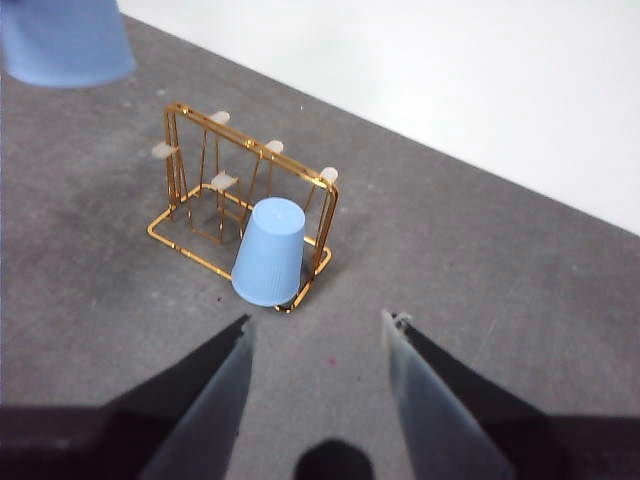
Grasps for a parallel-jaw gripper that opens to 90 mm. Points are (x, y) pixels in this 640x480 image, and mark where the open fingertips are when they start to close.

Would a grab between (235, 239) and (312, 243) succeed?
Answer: Yes

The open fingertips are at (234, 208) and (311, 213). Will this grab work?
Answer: No

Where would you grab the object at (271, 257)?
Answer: [[235, 234], [311, 249]]

